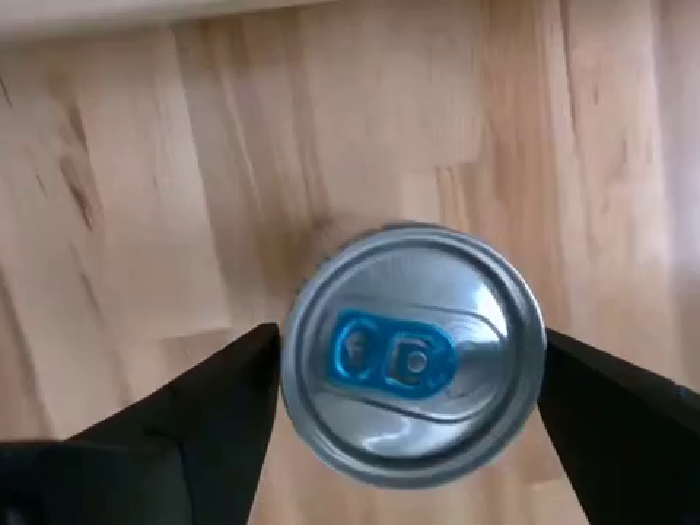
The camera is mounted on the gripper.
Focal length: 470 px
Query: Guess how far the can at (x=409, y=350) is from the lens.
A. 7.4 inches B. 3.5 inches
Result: B. 3.5 inches
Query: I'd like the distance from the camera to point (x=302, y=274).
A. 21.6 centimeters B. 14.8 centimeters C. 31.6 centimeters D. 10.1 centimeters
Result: A. 21.6 centimeters
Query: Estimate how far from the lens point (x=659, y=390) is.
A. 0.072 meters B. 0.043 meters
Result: A. 0.072 meters
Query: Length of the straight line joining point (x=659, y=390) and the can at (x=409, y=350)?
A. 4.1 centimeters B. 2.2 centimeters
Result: A. 4.1 centimeters
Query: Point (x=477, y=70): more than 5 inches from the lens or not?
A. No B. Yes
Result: B. Yes
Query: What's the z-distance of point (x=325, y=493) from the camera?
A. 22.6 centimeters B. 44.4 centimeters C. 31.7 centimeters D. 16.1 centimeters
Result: A. 22.6 centimeters
